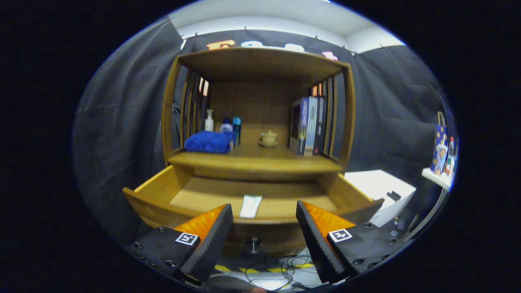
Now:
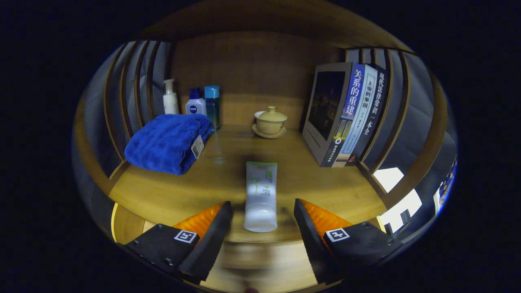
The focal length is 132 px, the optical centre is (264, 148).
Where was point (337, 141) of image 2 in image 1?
[302, 139]
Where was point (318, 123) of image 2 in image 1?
[294, 134]
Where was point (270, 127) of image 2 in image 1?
[269, 140]
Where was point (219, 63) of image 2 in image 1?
[239, 104]
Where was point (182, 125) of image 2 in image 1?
[222, 134]
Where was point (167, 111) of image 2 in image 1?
[207, 130]
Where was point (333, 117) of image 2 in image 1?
[298, 128]
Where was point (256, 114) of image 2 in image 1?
[261, 134]
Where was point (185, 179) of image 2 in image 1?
[226, 155]
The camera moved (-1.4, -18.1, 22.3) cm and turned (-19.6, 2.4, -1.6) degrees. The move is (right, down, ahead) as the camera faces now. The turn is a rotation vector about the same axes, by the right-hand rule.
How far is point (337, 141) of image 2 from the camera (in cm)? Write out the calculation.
In image 1: (302, 139)
Lens distortion: too large to triangulate
Depth ≈ 22.9 cm
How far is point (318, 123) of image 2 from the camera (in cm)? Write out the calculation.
In image 1: (294, 134)
Lens distortion: too large to triangulate
Depth ≈ 28.8 cm
